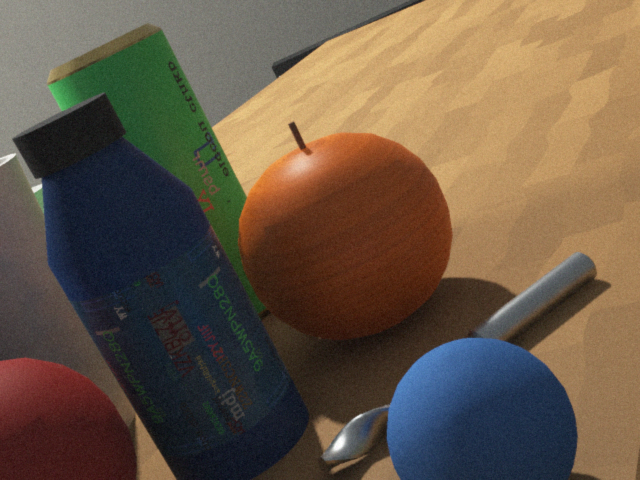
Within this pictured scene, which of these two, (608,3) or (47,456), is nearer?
(47,456)

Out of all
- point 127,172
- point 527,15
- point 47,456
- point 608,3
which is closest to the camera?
point 47,456

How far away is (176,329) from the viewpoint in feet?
0.84

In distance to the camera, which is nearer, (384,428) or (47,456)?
(47,456)

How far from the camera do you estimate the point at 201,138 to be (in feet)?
1.22

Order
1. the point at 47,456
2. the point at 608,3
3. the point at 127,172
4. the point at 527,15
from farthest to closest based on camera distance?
the point at 527,15
the point at 608,3
the point at 127,172
the point at 47,456

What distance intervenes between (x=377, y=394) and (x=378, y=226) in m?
0.05

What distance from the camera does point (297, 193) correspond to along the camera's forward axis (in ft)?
0.97

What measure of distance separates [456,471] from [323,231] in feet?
0.39

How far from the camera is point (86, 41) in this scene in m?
3.57

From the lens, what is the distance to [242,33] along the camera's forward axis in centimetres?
398.0

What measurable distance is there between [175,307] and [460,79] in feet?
1.48

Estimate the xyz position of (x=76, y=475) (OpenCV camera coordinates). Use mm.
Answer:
(-65, 63, 237)

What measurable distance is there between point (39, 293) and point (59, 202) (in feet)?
0.26

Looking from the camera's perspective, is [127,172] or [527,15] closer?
[127,172]

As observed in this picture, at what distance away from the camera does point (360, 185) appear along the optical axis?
0.29 m

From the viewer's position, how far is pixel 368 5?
4.38 m

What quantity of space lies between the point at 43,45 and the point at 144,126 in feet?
11.00

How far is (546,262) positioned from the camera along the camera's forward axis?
0.32 meters

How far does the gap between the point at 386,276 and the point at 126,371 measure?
89mm

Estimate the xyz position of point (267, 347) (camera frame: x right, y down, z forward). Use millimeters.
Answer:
(-17, 34, 279)

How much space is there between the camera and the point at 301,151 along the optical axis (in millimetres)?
313

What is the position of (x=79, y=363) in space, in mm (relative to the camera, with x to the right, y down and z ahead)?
(-90, 46, 332)
